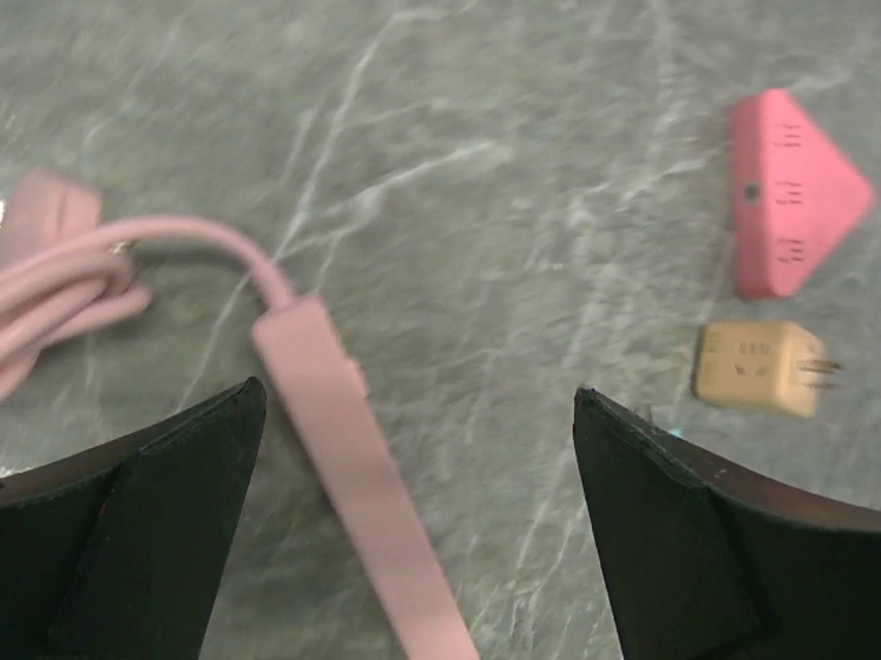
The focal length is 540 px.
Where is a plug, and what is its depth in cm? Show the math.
Pixel: (760, 365)
Opposite edges: (763, 409), (775, 321)
Size in pixels = √((775 - 763)² + (409 - 321)²) = 89 px
Real size ≈ 5.7 cm
Distance from the camera = focal length × real size / size in pixels = 540 × 5.7 / 89 = 34.6 cm
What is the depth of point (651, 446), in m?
0.101
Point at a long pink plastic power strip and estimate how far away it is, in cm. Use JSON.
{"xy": [69, 285], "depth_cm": 16.2}
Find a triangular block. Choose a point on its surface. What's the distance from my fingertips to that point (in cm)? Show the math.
Where the fingertips would meet: pixel (417, 397), depth ≈ 14.9 cm
Triangular block: pixel (800, 195), depth ≈ 39.2 cm
Ahead = object depth - fingertip depth = 39.2 - 14.9 = 24.3 cm
Right of the fingertips ≈ 27.2 cm
Down from the fingertips ≈ -11.9 cm
Distance = √(ahead² + right² + down²) = √(24.3² + 27.2² + (-11.9)²) = 38.4 cm
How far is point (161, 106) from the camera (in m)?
0.208
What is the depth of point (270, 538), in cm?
23.0
